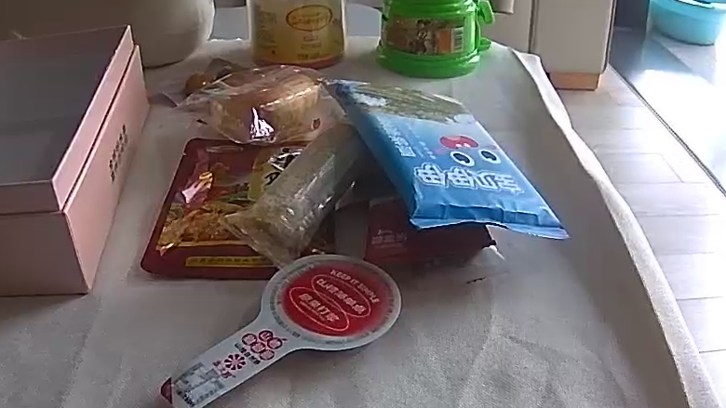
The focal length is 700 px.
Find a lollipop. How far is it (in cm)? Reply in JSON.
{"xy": [296, 325], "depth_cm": 29.5}
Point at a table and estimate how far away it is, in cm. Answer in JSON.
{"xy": [613, 219], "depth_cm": 33.7}
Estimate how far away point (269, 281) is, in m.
0.34
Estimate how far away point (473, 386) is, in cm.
27.6
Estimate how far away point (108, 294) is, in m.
0.34
